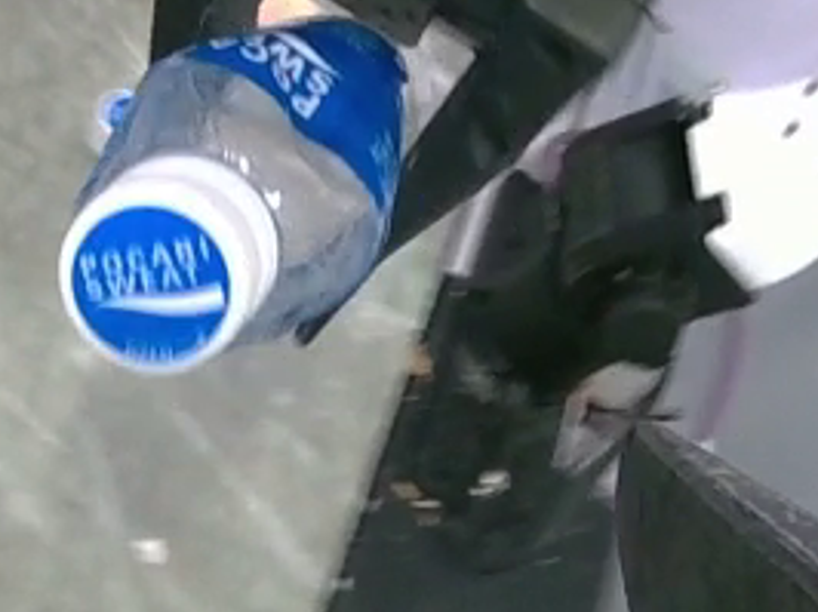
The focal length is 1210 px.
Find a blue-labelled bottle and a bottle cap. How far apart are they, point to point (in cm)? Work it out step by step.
Blue-labelled bottle: pixel (241, 186), depth ≈ 19.3 cm
Bottle cap: pixel (173, 253), depth ≈ 17.9 cm
Difference across the image ≈ 1.5 cm
Depth difference = 19.3 - 17.9 = 1.4 cm
Straight-line distance = √(difference across the image² + depth difference²) = √(1.5² + 1.4²) = 2.1 cm
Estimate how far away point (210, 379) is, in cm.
50.1
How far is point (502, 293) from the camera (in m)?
0.553
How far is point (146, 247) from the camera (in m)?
0.180
